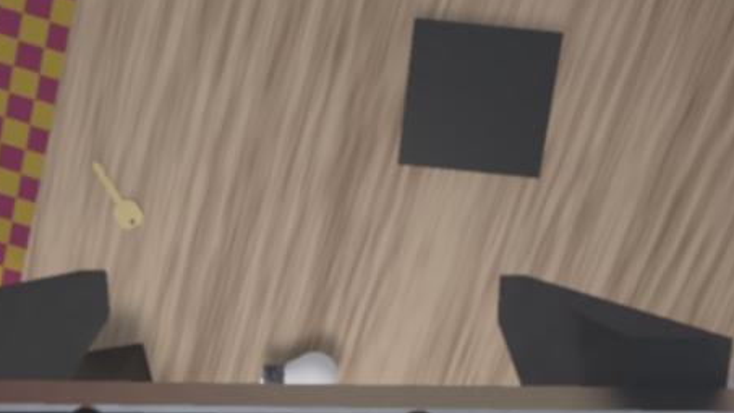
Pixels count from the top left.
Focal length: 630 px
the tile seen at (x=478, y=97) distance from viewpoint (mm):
410
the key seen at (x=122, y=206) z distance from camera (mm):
430
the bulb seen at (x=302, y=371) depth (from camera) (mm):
433
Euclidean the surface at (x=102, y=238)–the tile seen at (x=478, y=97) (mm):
277
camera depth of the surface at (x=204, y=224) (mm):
436
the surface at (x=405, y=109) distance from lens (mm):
411
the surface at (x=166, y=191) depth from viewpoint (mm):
431
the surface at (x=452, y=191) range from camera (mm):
431
